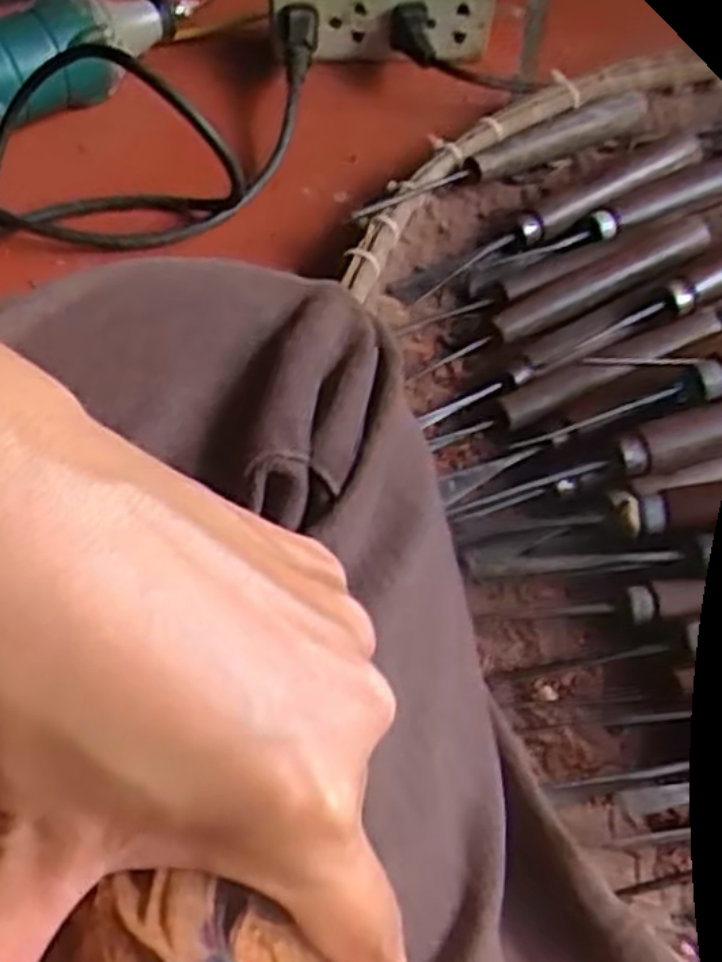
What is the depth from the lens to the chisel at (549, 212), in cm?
49.1
